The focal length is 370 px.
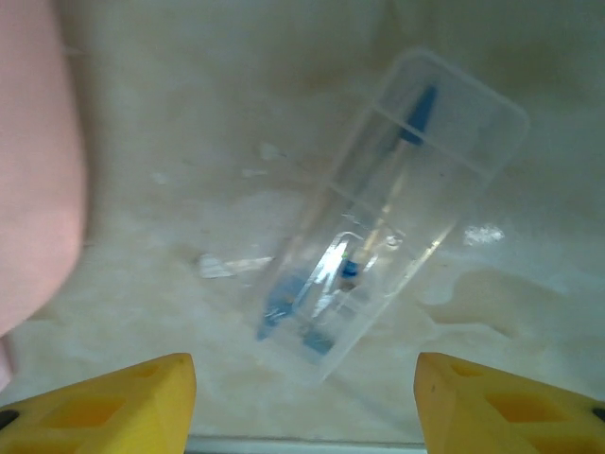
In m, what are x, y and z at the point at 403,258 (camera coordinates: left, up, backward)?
(-0.033, -0.011, -0.125)

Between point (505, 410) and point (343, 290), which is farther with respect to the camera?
point (343, 290)

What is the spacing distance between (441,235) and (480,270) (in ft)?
0.06

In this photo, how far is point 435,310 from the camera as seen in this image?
130 millimetres

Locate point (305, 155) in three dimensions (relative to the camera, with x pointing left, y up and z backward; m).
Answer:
(0.000, 0.023, -0.119)

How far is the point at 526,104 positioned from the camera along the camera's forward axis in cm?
10.0

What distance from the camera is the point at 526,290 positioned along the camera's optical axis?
0.12 metres

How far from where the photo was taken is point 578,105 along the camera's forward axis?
9.7cm

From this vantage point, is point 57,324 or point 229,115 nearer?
point 229,115

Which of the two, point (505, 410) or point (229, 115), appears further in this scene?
point (229, 115)

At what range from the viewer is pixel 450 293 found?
0.413ft

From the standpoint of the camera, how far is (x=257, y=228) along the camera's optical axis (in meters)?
0.13

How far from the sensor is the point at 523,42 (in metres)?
0.10

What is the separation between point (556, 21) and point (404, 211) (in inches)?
2.44

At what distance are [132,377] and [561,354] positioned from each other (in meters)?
0.13

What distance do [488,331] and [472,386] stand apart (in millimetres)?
65

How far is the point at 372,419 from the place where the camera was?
156 millimetres
